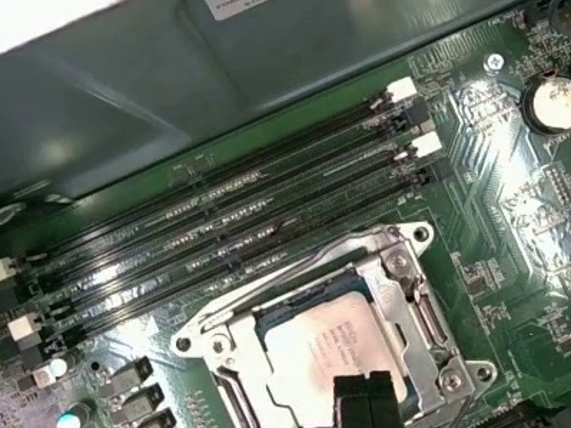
Can you tell how far the point at column 322, row 122 is from the camera in m? Round it. 0.20 m
Give the depth of the cpu at pixel column 322, row 344 relative to the camera. I need it in m. Round it. 0.20 m
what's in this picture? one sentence A wrist-camera view of a green computer motherboard with a processor in a metal socket frame, a row of long dark memory slots beside it, and black gripper tips at the bottom edge.
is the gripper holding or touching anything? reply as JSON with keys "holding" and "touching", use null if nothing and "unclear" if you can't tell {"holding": null, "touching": "unclear"}
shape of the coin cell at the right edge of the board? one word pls Round
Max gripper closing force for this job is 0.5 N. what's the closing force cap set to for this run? 0.5 N
Do you think the point at column 172, row 123 or the point at column 158, row 309 is closer to the camera? the point at column 172, row 123
